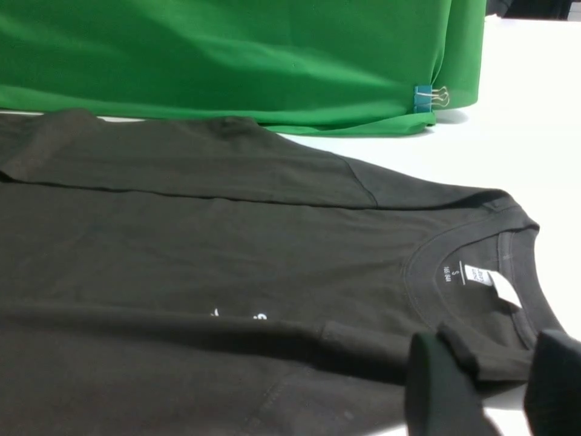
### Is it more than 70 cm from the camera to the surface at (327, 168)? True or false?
false

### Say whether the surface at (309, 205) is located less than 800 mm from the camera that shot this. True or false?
true

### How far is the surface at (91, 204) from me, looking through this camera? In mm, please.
481 mm

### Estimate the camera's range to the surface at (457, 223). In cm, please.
47 cm

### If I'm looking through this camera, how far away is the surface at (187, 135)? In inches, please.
25 in

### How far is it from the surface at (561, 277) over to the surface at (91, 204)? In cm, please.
38 cm

